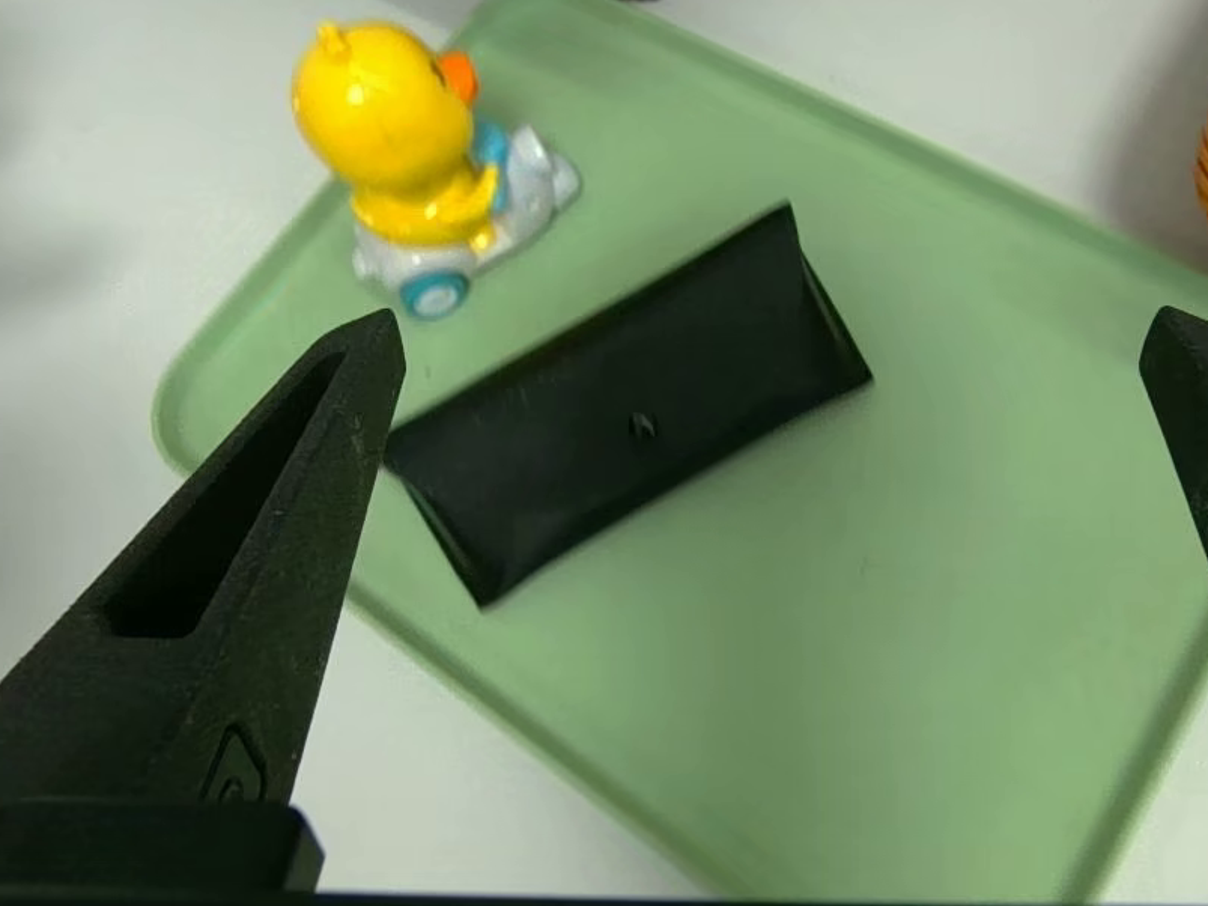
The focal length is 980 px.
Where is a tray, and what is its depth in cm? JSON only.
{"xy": [853, 667], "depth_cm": 32.9}
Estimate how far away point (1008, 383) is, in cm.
35.8
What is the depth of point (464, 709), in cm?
34.3
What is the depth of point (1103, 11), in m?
0.415
